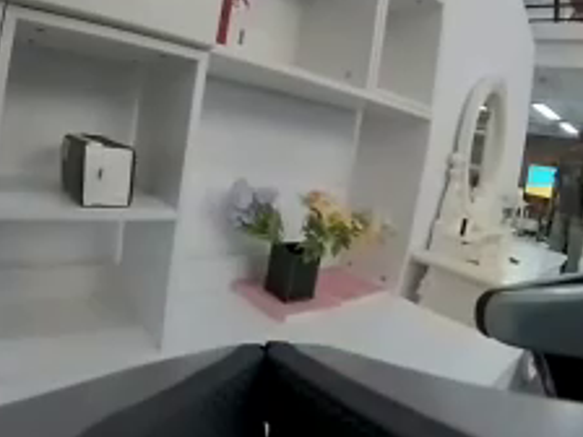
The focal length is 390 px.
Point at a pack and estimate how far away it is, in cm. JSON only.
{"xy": [100, 175], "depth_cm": 51.6}
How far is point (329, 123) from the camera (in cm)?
112.2
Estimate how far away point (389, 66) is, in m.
1.106
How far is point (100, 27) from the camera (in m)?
0.473
